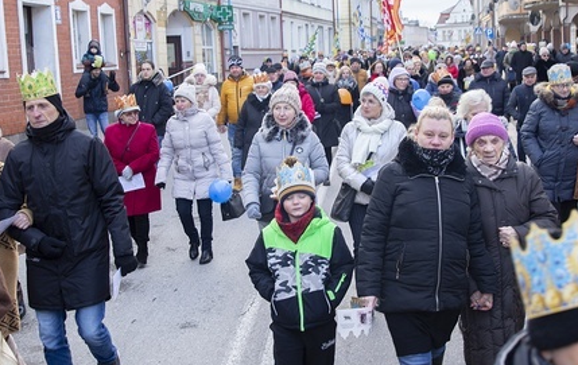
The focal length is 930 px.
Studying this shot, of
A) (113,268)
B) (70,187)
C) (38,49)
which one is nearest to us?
(70,187)

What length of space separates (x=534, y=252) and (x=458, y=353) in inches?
195

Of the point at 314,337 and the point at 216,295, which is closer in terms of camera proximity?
the point at 314,337

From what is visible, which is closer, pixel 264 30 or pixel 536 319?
pixel 536 319

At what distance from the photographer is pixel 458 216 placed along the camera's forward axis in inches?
183

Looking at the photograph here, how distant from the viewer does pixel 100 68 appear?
55.4 ft

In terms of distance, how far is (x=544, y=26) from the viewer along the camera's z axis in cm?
5427

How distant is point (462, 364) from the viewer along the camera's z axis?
254 inches

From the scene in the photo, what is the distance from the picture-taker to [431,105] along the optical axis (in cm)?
505

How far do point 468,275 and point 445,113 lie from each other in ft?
2.80

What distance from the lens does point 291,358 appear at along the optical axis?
524 cm

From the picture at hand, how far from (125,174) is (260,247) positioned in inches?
172

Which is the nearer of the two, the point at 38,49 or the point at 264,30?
the point at 38,49

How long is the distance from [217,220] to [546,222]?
8054 millimetres

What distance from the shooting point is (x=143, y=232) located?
974 centimetres

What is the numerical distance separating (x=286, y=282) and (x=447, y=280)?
0.98 meters

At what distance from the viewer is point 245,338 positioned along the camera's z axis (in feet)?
23.6

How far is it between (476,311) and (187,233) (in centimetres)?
548

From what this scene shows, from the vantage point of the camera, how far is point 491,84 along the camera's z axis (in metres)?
13.8

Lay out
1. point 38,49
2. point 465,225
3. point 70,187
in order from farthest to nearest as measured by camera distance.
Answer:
point 38,49 → point 70,187 → point 465,225

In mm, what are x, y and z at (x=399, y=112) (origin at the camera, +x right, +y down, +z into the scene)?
(1387, -880, 11606)

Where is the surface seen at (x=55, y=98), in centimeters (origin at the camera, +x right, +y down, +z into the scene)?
(-141, -51, 581)

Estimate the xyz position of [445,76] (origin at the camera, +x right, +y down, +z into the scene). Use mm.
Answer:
(2026, -1383, 11951)
